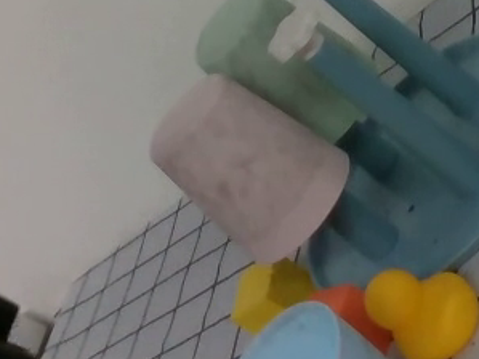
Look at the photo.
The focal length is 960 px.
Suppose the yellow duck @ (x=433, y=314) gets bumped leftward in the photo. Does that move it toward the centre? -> Yes.
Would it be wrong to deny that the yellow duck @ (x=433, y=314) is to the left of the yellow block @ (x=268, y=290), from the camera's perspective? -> No.
